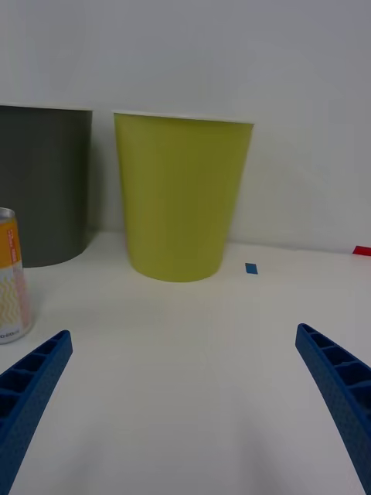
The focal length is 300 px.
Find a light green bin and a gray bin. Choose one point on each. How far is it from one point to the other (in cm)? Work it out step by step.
Light green bin: at (181, 198), depth ~ 39.5 cm
Gray bin: at (43, 186), depth ~ 41.7 cm
Offset in the image plane ~ 19.2 cm
Depth offset = 41.7 - 39.5 = 2.2 cm
Straight-line distance = sqrt(offset in the image plane**2 + depth offset**2) = sqrt(19.2**2 + 2.2**2) = 19.3 cm
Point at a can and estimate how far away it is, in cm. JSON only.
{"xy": [14, 278], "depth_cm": 29.4}
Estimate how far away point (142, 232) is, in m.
0.436
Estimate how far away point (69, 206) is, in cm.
46.1
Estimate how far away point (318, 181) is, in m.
0.553
